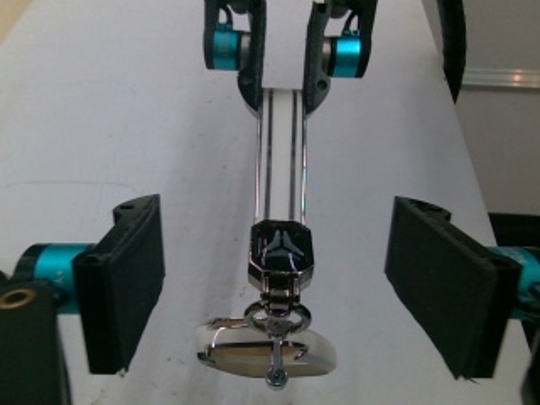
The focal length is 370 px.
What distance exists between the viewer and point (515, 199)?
1.101m

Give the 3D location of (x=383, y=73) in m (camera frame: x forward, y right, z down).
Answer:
(0.373, 0.112, -0.128)

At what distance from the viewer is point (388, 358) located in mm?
230

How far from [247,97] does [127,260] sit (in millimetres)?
90

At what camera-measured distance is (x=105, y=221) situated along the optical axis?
28.8cm

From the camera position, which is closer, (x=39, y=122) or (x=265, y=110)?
(x=265, y=110)

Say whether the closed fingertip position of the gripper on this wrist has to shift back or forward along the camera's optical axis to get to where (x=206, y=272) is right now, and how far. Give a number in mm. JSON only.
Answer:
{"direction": "forward", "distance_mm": 148}

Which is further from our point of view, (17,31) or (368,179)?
(17,31)

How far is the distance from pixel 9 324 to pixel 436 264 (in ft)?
0.292

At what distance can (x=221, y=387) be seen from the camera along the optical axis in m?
0.221

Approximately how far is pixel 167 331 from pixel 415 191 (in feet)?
0.696

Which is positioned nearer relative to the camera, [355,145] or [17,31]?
[355,145]

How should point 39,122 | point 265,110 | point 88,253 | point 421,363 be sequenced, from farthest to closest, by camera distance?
1. point 39,122
2. point 421,363
3. point 265,110
4. point 88,253

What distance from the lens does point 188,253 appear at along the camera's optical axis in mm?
271

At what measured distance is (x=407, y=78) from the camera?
0.367 m

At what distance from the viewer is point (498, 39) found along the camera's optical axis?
1.414 metres

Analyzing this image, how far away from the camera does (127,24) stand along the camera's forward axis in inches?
17.51

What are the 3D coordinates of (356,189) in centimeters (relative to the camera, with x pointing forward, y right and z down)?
(29.8, 6.8, -1.0)

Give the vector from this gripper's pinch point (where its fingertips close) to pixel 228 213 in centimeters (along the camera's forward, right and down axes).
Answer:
(17.5, -3.3, 0.1)

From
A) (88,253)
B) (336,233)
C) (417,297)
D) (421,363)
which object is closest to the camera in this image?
(88,253)

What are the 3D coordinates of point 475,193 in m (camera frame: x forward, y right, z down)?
(0.293, 0.156, -0.007)

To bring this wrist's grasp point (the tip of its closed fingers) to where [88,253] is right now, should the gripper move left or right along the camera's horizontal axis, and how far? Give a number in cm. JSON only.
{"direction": "left", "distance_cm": 3.8}

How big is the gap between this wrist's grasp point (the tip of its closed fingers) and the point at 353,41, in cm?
8.3

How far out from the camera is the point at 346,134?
331 millimetres

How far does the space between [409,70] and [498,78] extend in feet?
4.143

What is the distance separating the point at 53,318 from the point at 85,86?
1.281ft

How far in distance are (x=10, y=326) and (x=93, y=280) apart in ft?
0.051
